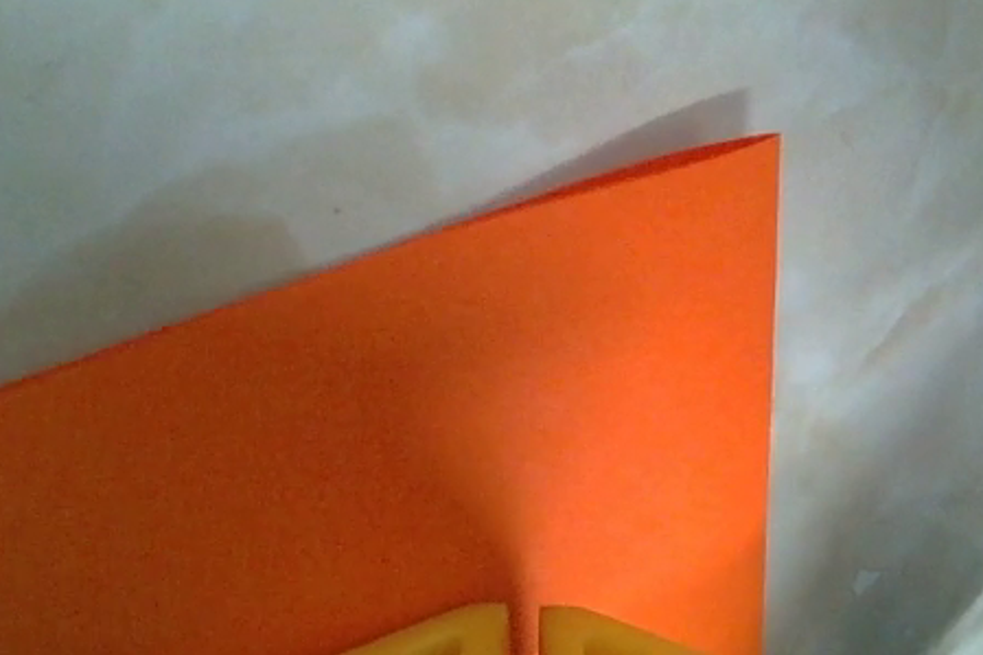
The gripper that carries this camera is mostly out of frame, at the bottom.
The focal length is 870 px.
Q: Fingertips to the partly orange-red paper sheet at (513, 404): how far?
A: 1.2 inches
